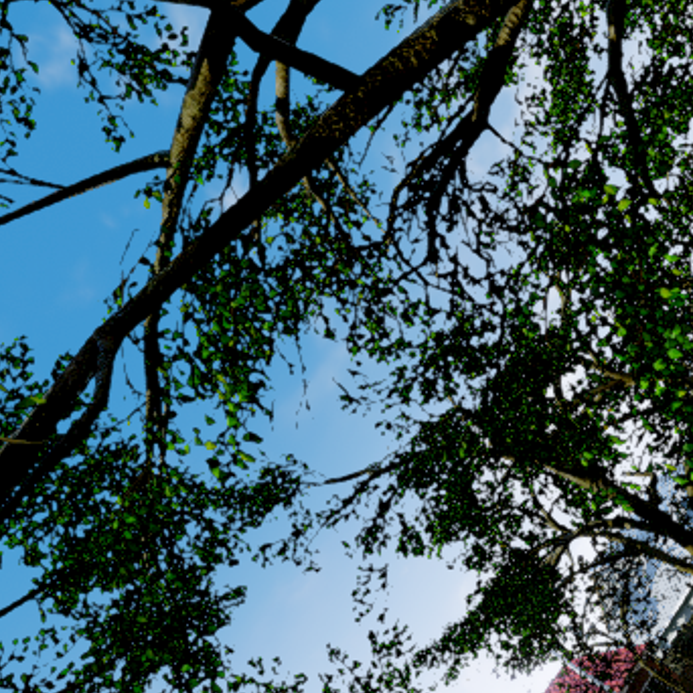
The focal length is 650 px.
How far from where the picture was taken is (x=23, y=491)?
369 cm

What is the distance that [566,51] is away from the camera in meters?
16.0

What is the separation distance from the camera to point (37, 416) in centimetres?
468

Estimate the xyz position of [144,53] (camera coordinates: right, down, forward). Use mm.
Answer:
(-2915, -4083, 10228)

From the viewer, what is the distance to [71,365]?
483cm

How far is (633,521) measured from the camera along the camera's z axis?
603 inches

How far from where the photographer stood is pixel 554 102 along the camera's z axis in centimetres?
1661

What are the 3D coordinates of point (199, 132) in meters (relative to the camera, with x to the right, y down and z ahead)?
(-1.71, -2.38, 8.07)

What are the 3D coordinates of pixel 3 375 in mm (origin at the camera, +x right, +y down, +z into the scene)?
(-5220, 544, 9962)

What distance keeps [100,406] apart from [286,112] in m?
6.37

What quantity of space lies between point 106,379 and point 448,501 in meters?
16.4

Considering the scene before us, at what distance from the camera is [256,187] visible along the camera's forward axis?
5217mm

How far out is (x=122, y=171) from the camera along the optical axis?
8.44 meters

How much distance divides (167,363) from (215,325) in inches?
27.5

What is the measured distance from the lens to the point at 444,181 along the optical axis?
18.4 ft

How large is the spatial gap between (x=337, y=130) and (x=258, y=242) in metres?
2.69
